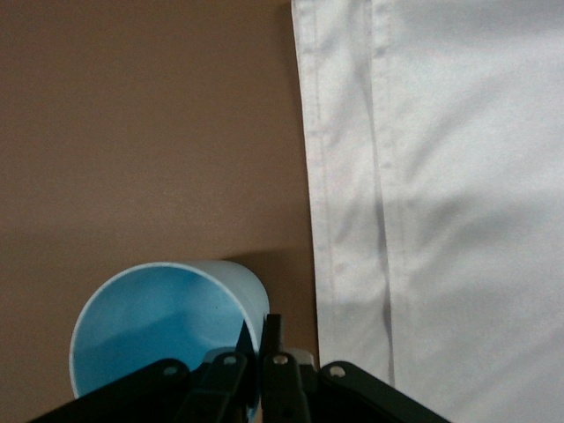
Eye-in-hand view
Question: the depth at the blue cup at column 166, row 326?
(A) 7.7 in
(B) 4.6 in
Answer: A

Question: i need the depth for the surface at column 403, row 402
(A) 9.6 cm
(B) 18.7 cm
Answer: A

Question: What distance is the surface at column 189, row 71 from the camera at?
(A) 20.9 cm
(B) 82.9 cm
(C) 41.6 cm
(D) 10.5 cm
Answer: A

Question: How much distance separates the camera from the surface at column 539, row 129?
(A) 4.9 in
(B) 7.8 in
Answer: B

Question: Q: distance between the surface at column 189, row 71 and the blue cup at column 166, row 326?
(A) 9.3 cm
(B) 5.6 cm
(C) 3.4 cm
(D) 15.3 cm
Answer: D

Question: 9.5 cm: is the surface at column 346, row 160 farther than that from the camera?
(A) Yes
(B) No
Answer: A

